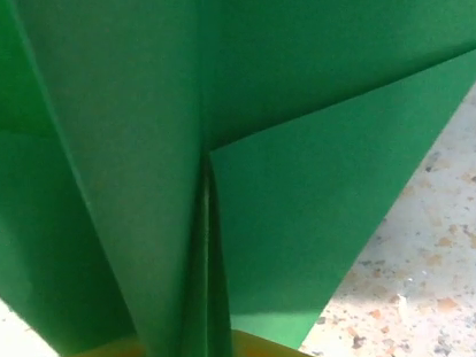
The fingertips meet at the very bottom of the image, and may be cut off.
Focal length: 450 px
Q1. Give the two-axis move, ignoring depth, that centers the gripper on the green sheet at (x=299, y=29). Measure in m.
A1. 0.018 to the right; 0.062 up

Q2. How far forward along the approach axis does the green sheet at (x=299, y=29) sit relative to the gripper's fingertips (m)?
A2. 0.012

